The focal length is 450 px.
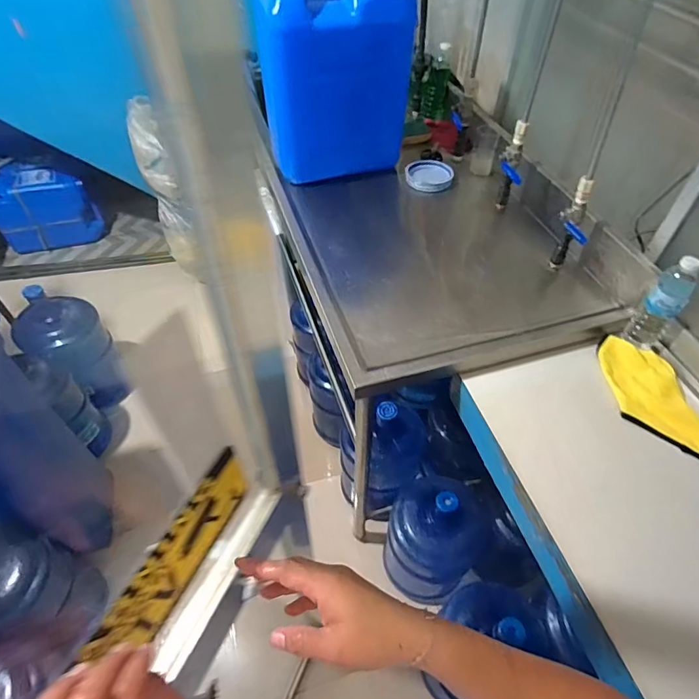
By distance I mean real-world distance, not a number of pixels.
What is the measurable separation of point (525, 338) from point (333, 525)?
37.57 inches

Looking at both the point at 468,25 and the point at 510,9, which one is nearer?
the point at 510,9

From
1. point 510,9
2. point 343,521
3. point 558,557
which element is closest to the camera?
point 558,557

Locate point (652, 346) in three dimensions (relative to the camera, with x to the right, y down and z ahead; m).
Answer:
(0.620, -0.005, 0.874)

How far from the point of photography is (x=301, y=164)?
1142mm

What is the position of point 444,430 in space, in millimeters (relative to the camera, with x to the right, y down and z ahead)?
(294, 250, 1335)

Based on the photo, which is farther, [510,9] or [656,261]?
[510,9]

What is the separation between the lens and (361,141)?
113.9cm

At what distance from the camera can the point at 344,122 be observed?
109.9 centimetres

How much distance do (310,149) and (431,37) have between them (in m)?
0.852

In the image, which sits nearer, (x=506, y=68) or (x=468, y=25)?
(x=506, y=68)

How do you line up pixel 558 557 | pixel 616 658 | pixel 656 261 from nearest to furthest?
pixel 616 658, pixel 558 557, pixel 656 261

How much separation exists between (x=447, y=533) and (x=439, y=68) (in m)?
1.330

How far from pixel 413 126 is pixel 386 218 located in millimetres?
561

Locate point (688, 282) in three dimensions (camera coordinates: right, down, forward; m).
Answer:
(0.604, -0.119, 0.763)

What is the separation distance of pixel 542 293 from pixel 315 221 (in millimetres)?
552

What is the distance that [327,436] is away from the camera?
1.655 m

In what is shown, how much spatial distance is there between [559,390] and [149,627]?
74.1 cm

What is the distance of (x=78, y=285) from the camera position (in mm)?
2024

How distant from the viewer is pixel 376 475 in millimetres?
1305

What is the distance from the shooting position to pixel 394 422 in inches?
49.83

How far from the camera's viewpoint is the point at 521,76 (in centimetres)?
122.7

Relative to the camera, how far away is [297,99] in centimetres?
104.1
